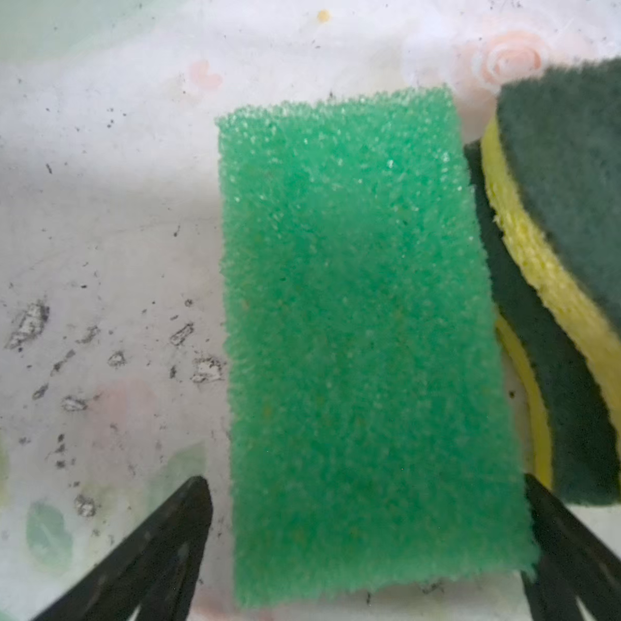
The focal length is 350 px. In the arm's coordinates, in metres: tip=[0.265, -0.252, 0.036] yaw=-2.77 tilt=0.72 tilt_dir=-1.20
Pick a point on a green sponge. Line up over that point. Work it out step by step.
Green sponge: pixel (376, 454)
Spot straight below the gripper: (359, 501)
Gap right in the picture ≈ 0.004 m
Gap up in the picture ≈ 0.013 m
Picture right, in the arm's axes = (cos(yaw), sin(yaw)) = (cos(-2.77), sin(-2.77)) = (-0.932, -0.363)
Picture up, in the arm's axes = (-sin(yaw), cos(yaw)) = (0.363, -0.932)
Move = gap right × picture right + gap up × picture up = 0.004 × (-0.932, -0.363) + 0.013 × (0.363, -0.932) = (0.001, -0.014) m
Goal = tip + move = (0.265, -0.252) + (0.001, -0.014) = (0.266, -0.266) m
Length of the move = √(0.001² + (-0.014)²) = 0.014 m
Lined up to begin with (within 0.02 m)? 0.014 < 0.02, so yes
